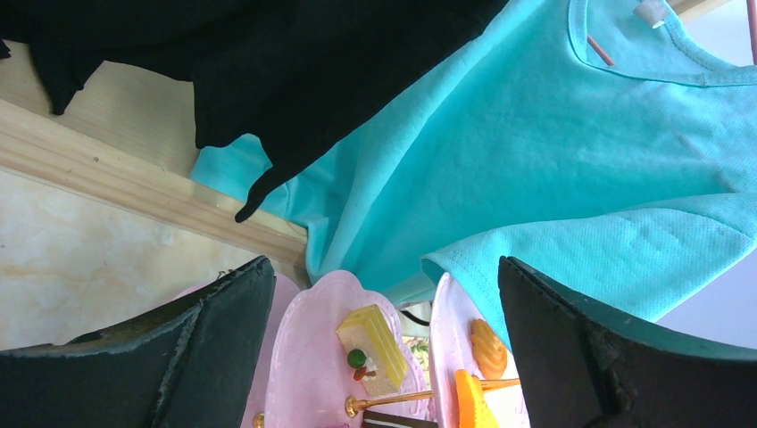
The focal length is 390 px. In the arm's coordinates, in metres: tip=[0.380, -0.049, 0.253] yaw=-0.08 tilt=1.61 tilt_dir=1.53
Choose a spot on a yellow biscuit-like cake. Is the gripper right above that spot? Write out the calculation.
Yellow biscuit-like cake: at (363, 332)
Where the gripper would land: (110, 396)
Offset right in the picture: about 0.117 m
Offset up in the picture: about 0.055 m
Picture right, in the arm's axes = (cos(yaw), sin(yaw)) = (cos(-0.08), sin(-0.08)) = (0.997, -0.080)
Picture up, in the arm's axes = (-sin(yaw), cos(yaw)) = (0.080, 0.997)
Move = offset right * picture right + offset up * picture up = 0.117 * (0.997, -0.080) + 0.055 * (0.080, 0.997) = (0.121, 0.045) m
Goal = tip + move = (0.380, -0.049) + (0.121, 0.045) = (0.501, -0.004) m
Distance to move = sqrt(0.121^2 + 0.045^2) = 0.129 m
Lined up (within 0.02 m)? 0.129 >= 0.02, so no
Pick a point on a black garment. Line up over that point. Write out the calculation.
Black garment: at (298, 66)
Where the gripper would land: (110, 396)
Offset right in the picture: about -0.037 m (measured parallel to the ground, though from here the point appears right of the landing spot)
Offset up in the picture: about 0.167 m
Picture right, in the arm's axes = (cos(yaw), sin(yaw)) = (cos(-0.08), sin(-0.08)) = (0.997, -0.080)
Picture up, in the arm's axes = (-sin(yaw), cos(yaw)) = (0.080, 0.997)
Move = offset right * picture right + offset up * picture up = -0.037 * (0.997, -0.080) + 0.167 * (0.080, 0.997) = (-0.024, 0.169) m
Goal = tip + move = (0.380, -0.049) + (-0.024, 0.169) = (0.356, 0.120) m
Distance to move = sqrt((-0.024)^2 + 0.169^2) = 0.171 m
Lined up before moving (within 0.02 m)? 0.171 >= 0.02, so no
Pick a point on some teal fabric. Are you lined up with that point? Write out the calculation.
Teal fabric: at (561, 160)
Where the gripper would land: (110, 396)
Offset right in the picture: about 0.127 m
Offset up in the picture: about 0.136 m
Picture right, in the arm's axes = (cos(yaw), sin(yaw)) = (cos(-0.08), sin(-0.08)) = (0.997, -0.080)
Picture up, in the arm's axes = (-sin(yaw), cos(yaw)) = (0.080, 0.997)
Move = offset right * picture right + offset up * picture up = 0.127 * (0.997, -0.080) + 0.136 * (0.080, 0.997) = (0.137, 0.125) m
Goal = tip + move = (0.380, -0.049) + (0.137, 0.125) = (0.517, 0.076) m
Distance to move = sqrt(0.137^2 + 0.125^2) = 0.185 m
Lined up (within 0.02 m)? 0.185 >= 0.02, so no
